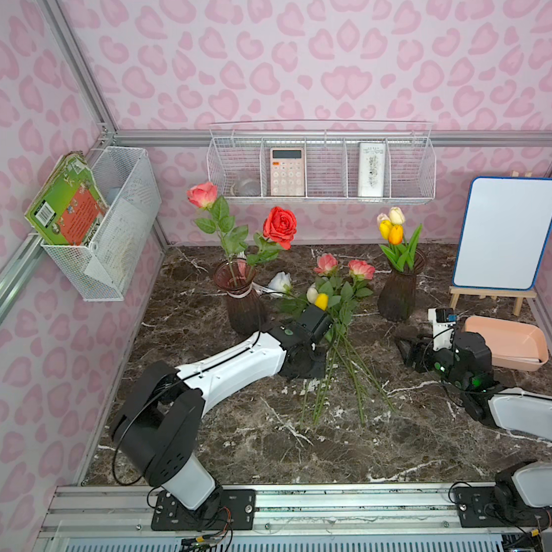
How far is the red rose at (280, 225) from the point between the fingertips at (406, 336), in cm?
41.3
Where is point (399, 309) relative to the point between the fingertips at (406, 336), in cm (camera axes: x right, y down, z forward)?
0.3, -5.7, 9.7
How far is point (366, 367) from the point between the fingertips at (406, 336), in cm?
13.6
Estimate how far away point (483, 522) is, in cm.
72.7
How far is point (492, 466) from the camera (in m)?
0.801
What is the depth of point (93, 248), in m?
0.697
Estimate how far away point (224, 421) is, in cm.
87.0
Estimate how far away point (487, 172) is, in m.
1.068
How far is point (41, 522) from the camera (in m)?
0.740
